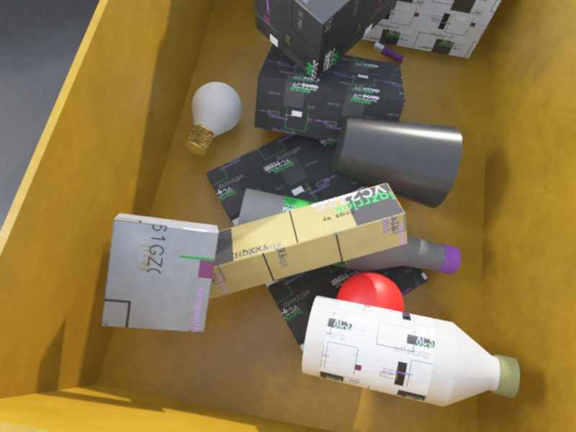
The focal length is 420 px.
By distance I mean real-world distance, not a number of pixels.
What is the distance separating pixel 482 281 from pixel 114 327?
0.408 m

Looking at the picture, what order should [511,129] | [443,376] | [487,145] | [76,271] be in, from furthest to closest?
[487,145] > [511,129] > [76,271] > [443,376]

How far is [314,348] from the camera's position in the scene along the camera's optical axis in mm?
326

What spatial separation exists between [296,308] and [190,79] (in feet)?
1.055

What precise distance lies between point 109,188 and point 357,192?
0.730 ft

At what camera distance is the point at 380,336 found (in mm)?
321

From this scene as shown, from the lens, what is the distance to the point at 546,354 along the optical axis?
0.341 m

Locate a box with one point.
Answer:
(307, 239)

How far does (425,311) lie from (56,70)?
548 millimetres

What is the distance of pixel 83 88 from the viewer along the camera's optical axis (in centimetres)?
30.2

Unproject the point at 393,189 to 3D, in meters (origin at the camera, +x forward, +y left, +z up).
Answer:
(0.424, -0.107, 0.027)

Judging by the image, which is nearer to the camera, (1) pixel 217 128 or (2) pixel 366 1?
(2) pixel 366 1

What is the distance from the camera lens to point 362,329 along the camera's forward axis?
1.067 feet

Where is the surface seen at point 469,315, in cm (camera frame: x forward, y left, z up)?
(46.4, -20.0, -11.0)

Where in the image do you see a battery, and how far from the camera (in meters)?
(389, 52), 0.564 meters

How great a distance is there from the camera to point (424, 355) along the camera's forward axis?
1.022 ft

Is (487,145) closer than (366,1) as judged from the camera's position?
No

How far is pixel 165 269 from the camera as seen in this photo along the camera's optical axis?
322 mm

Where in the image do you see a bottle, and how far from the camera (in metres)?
[402, 354], 0.314 metres

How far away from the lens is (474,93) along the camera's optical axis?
0.559m
